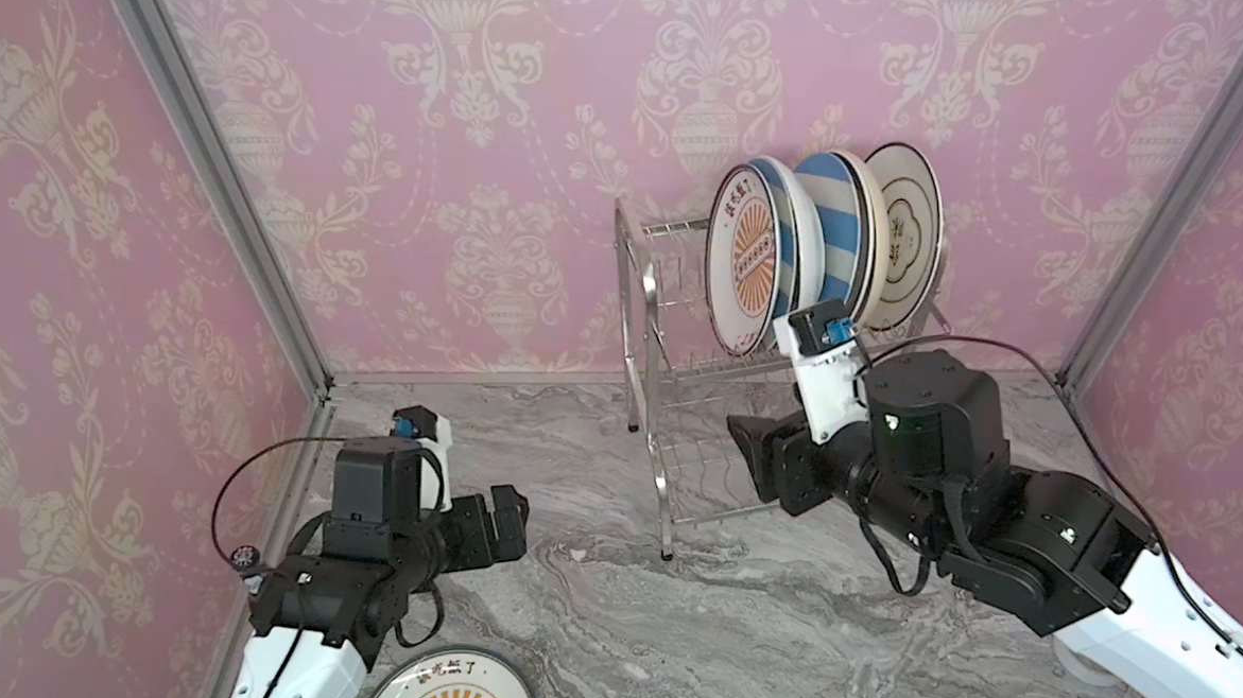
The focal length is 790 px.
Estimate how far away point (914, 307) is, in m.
0.822
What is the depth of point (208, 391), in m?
0.991
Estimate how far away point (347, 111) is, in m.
0.945
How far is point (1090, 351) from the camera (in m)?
1.195
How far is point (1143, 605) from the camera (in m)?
0.417
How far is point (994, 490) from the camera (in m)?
0.466
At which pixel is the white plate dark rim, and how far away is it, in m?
(915, 207), 0.838 m
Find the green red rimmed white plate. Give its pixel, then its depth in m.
(883, 241), 0.772 m
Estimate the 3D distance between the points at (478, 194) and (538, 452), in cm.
36.3
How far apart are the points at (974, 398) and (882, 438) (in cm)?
5.6
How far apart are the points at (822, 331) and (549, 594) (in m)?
0.599
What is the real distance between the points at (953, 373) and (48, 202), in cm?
80.6
